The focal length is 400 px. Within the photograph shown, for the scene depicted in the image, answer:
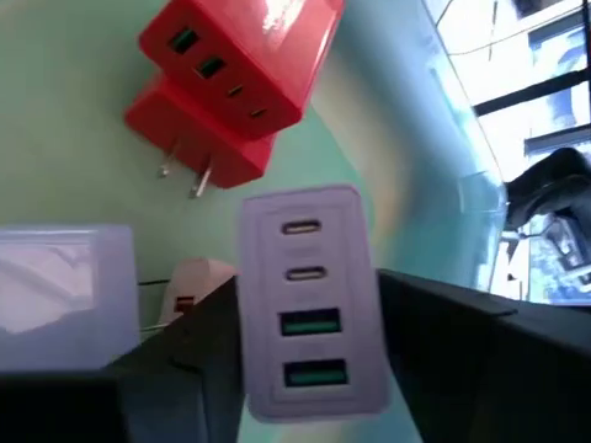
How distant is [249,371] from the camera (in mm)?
82

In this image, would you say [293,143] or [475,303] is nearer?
[475,303]

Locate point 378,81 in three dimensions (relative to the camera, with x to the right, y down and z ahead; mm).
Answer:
(52, -88, 254)

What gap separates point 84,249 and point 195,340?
0.142ft

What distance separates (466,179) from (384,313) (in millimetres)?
150

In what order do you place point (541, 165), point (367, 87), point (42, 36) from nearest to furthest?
1. point (42, 36)
2. point (367, 87)
3. point (541, 165)

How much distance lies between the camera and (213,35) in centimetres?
9.7

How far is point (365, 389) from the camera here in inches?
3.21

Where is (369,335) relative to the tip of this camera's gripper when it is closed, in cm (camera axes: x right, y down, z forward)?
(0.9, 0.5, -2.7)

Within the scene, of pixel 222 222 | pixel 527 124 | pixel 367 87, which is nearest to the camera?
pixel 222 222

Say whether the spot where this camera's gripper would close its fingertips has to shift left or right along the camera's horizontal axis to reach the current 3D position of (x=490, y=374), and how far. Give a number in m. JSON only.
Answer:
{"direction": "right", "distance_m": 0.021}

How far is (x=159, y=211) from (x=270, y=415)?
3.32 inches

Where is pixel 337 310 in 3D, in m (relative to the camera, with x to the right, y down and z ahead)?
(0.009, 0.018, 0.082)

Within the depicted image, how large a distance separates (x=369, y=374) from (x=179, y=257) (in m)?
0.085

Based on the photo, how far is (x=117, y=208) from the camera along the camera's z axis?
0.424 feet

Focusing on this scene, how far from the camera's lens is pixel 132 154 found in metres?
0.136

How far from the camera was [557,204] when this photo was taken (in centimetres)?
229.6

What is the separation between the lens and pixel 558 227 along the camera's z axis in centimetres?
233.2

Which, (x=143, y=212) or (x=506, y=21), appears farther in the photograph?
(x=506, y=21)

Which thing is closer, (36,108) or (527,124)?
(36,108)

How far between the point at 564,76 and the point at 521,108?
1319mm

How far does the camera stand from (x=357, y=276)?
3.27 inches

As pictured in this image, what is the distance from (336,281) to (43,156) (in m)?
0.095

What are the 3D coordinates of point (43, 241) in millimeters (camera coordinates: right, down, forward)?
(-55, 4, 84)

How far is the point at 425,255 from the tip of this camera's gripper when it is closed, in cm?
12.6

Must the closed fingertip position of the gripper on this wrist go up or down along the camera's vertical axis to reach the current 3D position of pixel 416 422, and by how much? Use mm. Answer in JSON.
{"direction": "down", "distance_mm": 23}

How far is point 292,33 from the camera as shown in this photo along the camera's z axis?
4.59 inches
